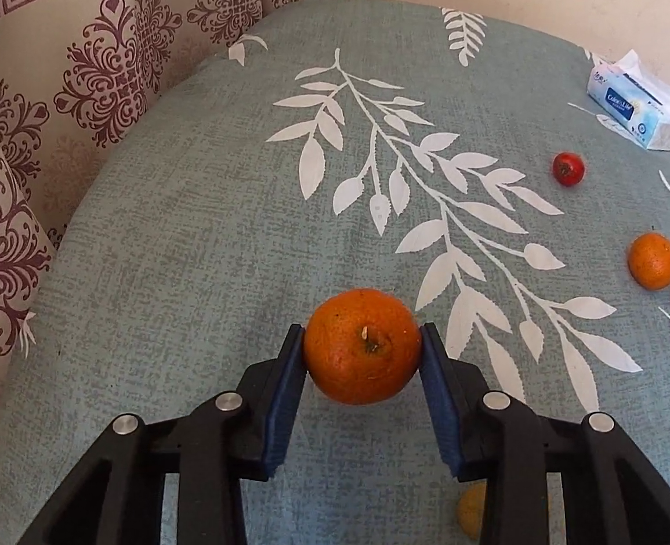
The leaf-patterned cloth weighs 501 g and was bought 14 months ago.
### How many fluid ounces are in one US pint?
16 fluid ounces

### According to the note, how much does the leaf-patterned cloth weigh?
501 g

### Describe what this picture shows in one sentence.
A black two-fingered gripper is around an orange fruit above a grey-green cloth with a white leaf pattern, with a few other items nearby.

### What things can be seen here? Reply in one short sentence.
There are two orange fruits, a small red round item, a partly hidden yellowish item, a white and blue packet, a leaf-patterned cloth, patterned fabric and a black gripper.

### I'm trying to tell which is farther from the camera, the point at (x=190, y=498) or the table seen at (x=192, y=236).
the table seen at (x=192, y=236)

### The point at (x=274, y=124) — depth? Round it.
~9 inches

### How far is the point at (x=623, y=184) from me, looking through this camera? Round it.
~9 inches

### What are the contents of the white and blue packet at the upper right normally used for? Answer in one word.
Wiping

